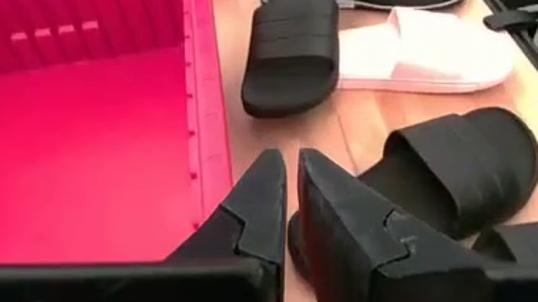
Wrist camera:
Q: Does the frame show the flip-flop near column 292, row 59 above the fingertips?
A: Yep.
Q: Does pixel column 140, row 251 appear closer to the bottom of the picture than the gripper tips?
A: Yep.
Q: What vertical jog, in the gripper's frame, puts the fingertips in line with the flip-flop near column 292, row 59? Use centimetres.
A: 9.2 centimeters down.
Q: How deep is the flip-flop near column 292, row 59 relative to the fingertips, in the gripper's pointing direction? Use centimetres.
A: 38.4 centimeters.
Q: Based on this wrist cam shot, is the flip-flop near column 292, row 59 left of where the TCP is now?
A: Nope.
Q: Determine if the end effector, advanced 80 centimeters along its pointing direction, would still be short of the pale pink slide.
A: Nope.
